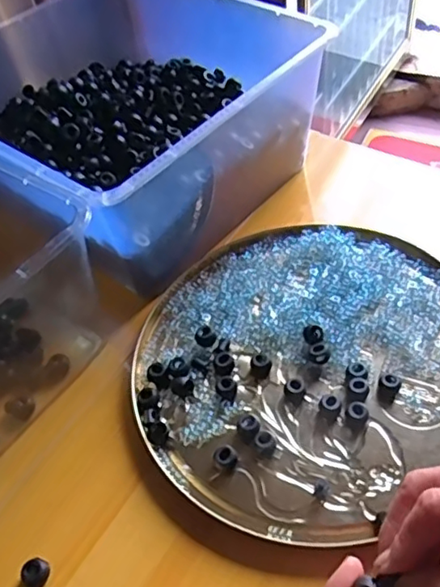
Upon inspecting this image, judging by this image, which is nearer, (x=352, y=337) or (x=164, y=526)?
(x=164, y=526)

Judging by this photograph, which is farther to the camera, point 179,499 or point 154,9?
point 154,9

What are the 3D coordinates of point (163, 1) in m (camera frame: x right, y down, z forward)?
(-0.060, -0.327, 0.679)

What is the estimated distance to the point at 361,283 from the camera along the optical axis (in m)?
0.502

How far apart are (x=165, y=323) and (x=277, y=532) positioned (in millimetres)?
204

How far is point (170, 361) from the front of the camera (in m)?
0.472

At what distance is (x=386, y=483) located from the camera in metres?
0.394

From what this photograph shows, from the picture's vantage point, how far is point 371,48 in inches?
55.72

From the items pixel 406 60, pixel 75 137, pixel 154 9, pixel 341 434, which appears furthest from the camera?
pixel 406 60

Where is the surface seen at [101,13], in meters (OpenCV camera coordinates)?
(-0.133, -0.319, 0.697)

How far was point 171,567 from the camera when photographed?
1.267ft

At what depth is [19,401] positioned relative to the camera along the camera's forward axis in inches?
18.64

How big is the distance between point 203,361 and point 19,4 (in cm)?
45.3

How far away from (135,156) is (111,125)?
1.53 inches

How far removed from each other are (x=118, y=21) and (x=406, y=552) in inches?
25.98

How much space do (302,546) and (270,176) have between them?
14.50 inches

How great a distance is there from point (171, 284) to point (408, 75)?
1247 millimetres

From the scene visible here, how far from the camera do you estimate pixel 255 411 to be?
444mm

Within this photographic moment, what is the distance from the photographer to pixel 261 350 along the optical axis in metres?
0.476

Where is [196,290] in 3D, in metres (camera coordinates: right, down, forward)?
(-0.020, -0.001, 0.530)

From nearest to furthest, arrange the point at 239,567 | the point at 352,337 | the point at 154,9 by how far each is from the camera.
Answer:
the point at 239,567 → the point at 352,337 → the point at 154,9

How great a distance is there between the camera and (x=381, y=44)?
1.458 meters
